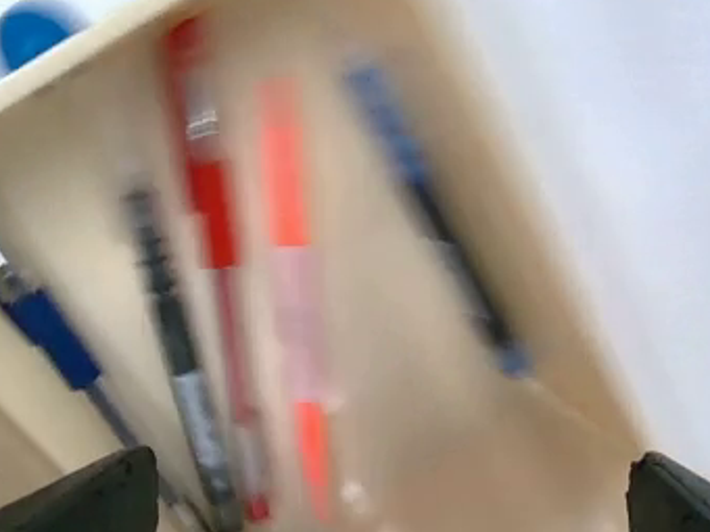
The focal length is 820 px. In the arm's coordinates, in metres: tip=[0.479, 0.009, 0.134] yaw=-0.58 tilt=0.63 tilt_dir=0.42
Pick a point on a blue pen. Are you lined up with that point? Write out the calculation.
Blue pen: at (19, 297)
Where the gripper would land, going straight down: (268, 306)
Error right in the picture ~ -0.067 m
Error up in the picture ~ 0.010 m
Picture right, in the arm's axes = (cos(yaw), sin(yaw)) = (cos(-0.58), sin(-0.58)) = (0.836, -0.548)
Picture up, in the arm's axes = (-sin(yaw), cos(yaw)) = (0.548, 0.836)
Move = error right * picture right + error up * picture up = -0.067 * (0.836, -0.548) + 0.010 * (0.548, 0.836) = (-0.051, 0.045) m
Goal = tip + move = (0.479, 0.009) + (-0.051, 0.045) = (0.428, 0.054) m
Distance to move = sqrt((-0.051)**2 + 0.045**2) = 0.068 m
Lined up (within 0.02 m)? 0.068 >= 0.02, so no
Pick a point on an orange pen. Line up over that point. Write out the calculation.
Orange pen: at (280, 113)
Where the gripper would land, going straight down: (268, 306)
Error right in the picture ~ 0.007 m
Error up in the picture ~ 0.056 m
Picture right, in the arm's axes = (cos(yaw), sin(yaw)) = (cos(-0.58), sin(-0.58)) = (0.836, -0.548)
Picture up, in the arm's axes = (-sin(yaw), cos(yaw)) = (0.548, 0.836)
Move = error right * picture right + error up * picture up = 0.007 * (0.836, -0.548) + 0.056 * (0.548, 0.836) = (0.037, 0.043) m
Goal = tip + move = (0.479, 0.009) + (0.037, 0.043) = (0.516, 0.052) m
Distance to move = sqrt(0.037**2 + 0.043**2) = 0.057 m
Lined up to begin with (within 0.02 m)? 0.057 >= 0.02, so no
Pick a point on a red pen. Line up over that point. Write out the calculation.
Red pen: at (191, 103)
Where the gripper would land, going straight down: (268, 306)
Error right in the picture ~ -0.017 m
Error up in the picture ~ 0.059 m
Picture right, in the arm's axes = (cos(yaw), sin(yaw)) = (cos(-0.58), sin(-0.58)) = (0.836, -0.548)
Picture up, in the arm's axes = (-sin(yaw), cos(yaw)) = (0.548, 0.836)
Move = error right * picture right + error up * picture up = -0.017 * (0.836, -0.548) + 0.059 * (0.548, 0.836) = (0.018, 0.059) m
Goal = tip + move = (0.479, 0.009) + (0.018, 0.059) = (0.497, 0.068) m
Distance to move = sqrt(0.018**2 + 0.059**2) = 0.062 m
Lined up to begin with (within 0.02 m)? 0.062 >= 0.02, so no
